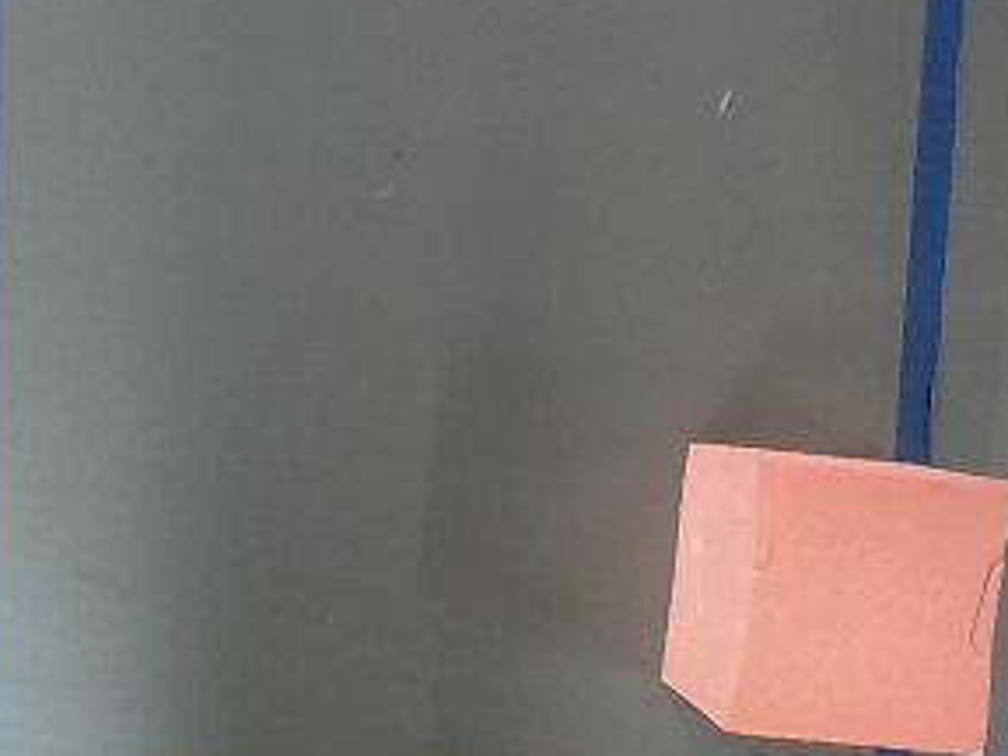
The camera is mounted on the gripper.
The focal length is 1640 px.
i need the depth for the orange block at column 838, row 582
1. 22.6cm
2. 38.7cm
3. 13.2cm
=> 2
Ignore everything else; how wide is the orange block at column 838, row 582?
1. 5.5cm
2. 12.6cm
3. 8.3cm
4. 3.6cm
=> 3
